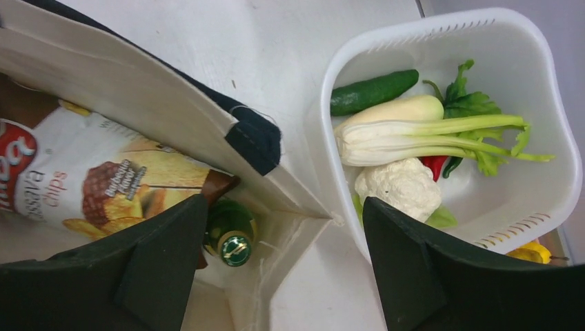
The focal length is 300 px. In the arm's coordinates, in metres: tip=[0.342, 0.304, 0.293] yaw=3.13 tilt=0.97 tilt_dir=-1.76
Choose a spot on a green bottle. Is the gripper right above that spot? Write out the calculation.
Green bottle: at (230, 237)
Where the gripper would land: (242, 194)
Gap right in the picture ≈ -0.019 m
Gap up in the picture ≈ -0.033 m
Picture right, in the arm's axes = (cos(yaw), sin(yaw)) = (cos(3.13), sin(3.13)) = (-1.000, 0.012)
Picture up, in the arm's axes = (-sin(yaw), cos(yaw)) = (-0.012, -1.000)
Move = gap right * picture right + gap up * picture up = -0.019 * (-1.000, 0.012) + (-0.033) * (-0.012, -1.000) = (0.019, 0.033) m
New position = tip + move = (0.342, 0.304) + (0.019, 0.033) = (0.361, 0.337) m
Length of the move = sqrt(0.019^2 + 0.033^2) = 0.038 m
Lined up (within 0.02 m)? 0.038 >= 0.02, so no
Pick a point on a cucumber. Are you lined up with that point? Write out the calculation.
Cucumber: at (354, 96)
Where the gripper would land: (242, 194)
Gap right in the picture ≈ 0.163 m
Gap up in the picture ≈ 0.140 m
Picture right, in the arm's axes = (cos(yaw), sin(yaw)) = (cos(3.13), sin(3.13)) = (-1.000, 0.012)
Picture up, in the arm's axes = (-sin(yaw), cos(yaw)) = (-0.012, -1.000)
Move = gap right * picture right + gap up * picture up = 0.163 * (-1.000, 0.012) + 0.140 * (-0.012, -1.000) = (-0.165, -0.138) m
New position = tip + move = (0.342, 0.304) + (-0.165, -0.138) = (0.177, 0.166) m
Length of the move = sqrt((-0.165)^2 + (-0.138)^2) = 0.215 m
Lined up (within 0.02 m)? 0.215 >= 0.02, so no
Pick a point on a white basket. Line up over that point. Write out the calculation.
White basket: at (508, 207)
Where the gripper would land: (242, 194)
Gap right in the picture ≈ 0.378 m
Gap up in the picture ≈ -0.019 m
Picture right, in the arm's axes = (cos(yaw), sin(yaw)) = (cos(3.13), sin(3.13)) = (-1.000, 0.012)
Picture up, in the arm's axes = (-sin(yaw), cos(yaw)) = (-0.012, -1.000)
Move = gap right * picture right + gap up * picture up = 0.378 * (-1.000, 0.012) + (-0.019) * (-0.012, -1.000) = (-0.378, 0.024) m
New position = tip + move = (0.342, 0.304) + (-0.378, 0.024) = (-0.036, 0.328) m
Length of the move = sqrt((-0.378)^2 + 0.024^2) = 0.379 m
Lined up already (within 0.02 m)? 0.379 >= 0.02, so no
